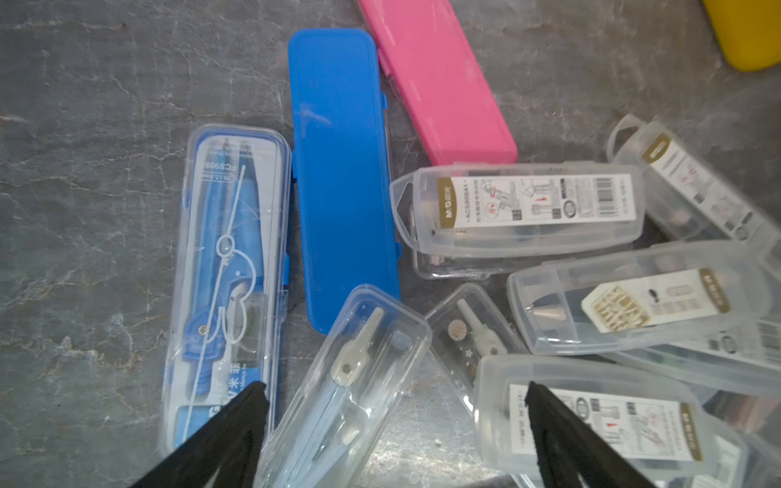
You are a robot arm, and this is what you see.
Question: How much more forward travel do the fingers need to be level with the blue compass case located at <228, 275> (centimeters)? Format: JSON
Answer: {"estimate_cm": 5.3}

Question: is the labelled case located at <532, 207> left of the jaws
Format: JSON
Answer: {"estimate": false}

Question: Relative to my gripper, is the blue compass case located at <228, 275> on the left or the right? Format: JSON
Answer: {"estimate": "left"}

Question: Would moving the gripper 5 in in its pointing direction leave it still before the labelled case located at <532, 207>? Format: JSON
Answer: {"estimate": false}

